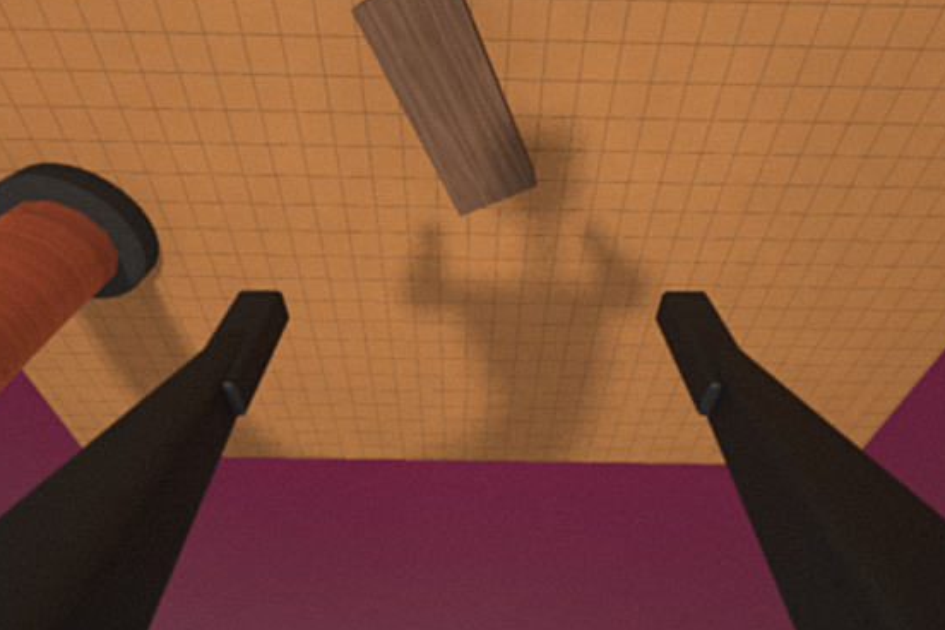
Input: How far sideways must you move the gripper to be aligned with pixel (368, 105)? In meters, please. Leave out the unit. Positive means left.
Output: 0.057
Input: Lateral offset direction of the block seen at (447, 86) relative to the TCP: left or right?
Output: left
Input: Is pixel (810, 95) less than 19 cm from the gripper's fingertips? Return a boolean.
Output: False
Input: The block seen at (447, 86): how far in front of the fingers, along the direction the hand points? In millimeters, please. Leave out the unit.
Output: 164
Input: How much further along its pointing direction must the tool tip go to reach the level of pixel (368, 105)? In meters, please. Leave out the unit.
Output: 0.189
